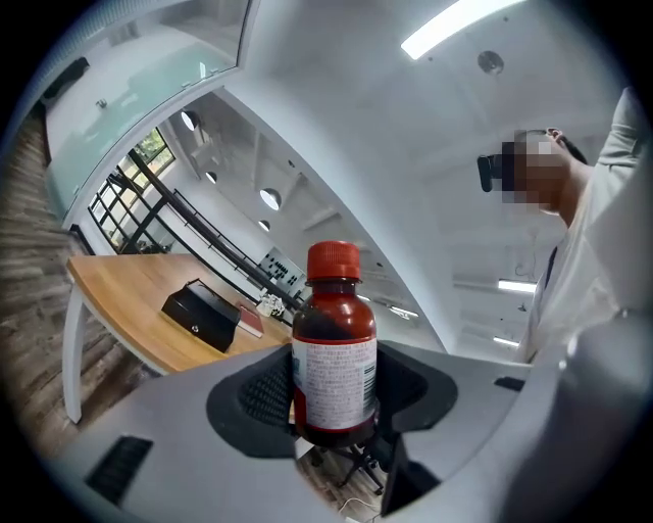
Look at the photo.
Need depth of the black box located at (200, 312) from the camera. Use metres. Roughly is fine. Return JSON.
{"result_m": 0.4}
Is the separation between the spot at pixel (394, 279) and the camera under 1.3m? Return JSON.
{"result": false}
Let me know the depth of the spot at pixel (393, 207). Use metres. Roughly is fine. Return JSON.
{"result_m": 2.1}
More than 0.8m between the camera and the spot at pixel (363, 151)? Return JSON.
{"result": true}
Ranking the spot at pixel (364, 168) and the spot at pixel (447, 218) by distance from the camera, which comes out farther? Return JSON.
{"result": "spot at pixel (447, 218)"}
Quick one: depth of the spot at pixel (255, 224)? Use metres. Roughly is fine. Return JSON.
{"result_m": 6.6}
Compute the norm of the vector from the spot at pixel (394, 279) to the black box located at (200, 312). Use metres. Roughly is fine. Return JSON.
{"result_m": 2.4}
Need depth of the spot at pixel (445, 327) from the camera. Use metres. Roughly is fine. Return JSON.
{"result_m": 3.2}
